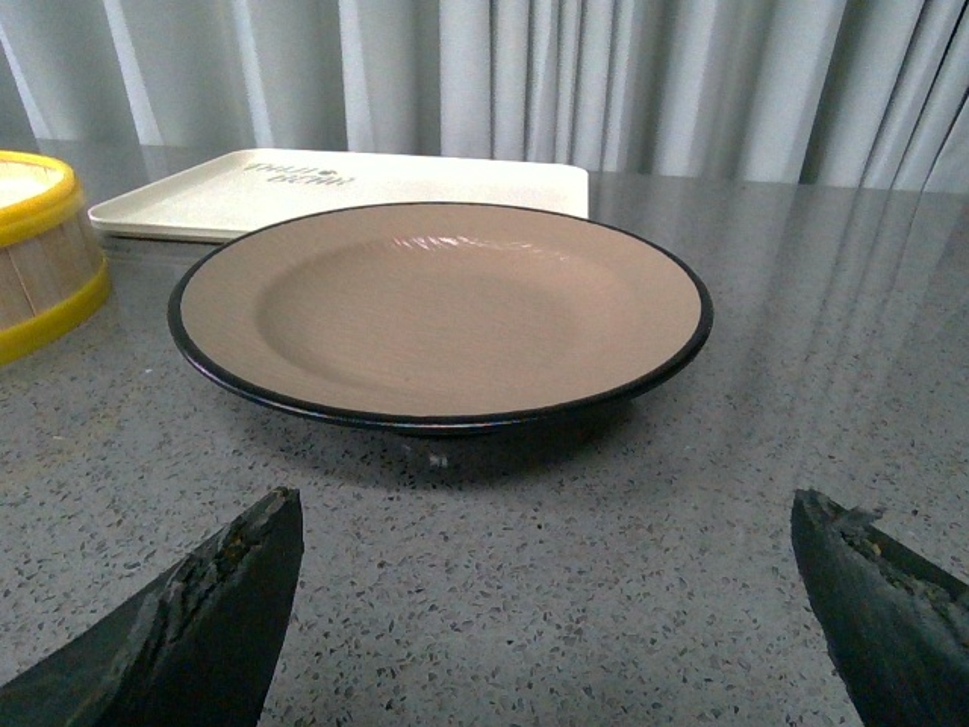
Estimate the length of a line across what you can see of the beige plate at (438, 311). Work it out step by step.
Physical size ~ 20.0 cm
Edge pixels: (168, 319), (712, 319)
Apparent size = 712 - 168 = 544 px
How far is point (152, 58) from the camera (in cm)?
70.0
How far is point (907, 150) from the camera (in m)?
0.612
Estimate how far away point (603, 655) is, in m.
0.160
